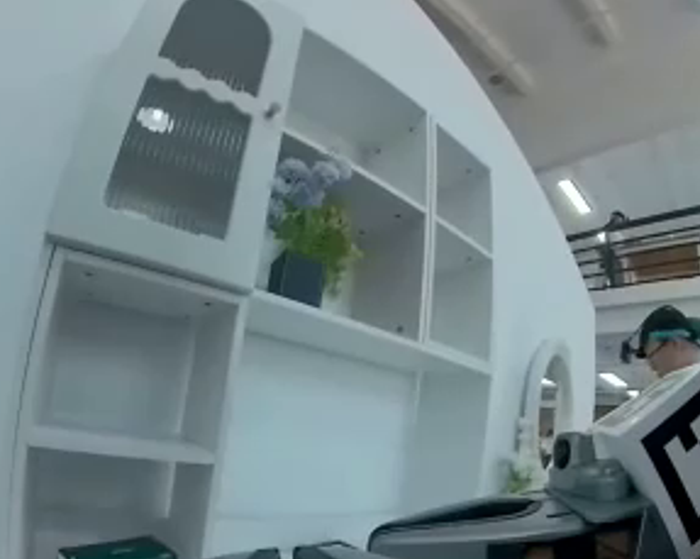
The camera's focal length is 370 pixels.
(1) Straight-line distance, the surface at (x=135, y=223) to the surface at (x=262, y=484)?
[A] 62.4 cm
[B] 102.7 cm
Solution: A
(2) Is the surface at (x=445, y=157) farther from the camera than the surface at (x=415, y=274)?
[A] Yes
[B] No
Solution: A
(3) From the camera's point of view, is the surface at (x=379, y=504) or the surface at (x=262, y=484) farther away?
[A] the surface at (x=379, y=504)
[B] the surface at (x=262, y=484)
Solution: A
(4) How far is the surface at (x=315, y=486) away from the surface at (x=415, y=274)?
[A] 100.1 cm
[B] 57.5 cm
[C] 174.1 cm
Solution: B
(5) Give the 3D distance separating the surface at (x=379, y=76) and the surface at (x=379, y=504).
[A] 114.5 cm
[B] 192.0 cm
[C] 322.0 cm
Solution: A
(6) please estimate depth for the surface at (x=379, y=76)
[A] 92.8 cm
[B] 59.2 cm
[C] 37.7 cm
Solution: A
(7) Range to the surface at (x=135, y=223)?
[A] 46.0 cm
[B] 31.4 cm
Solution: A
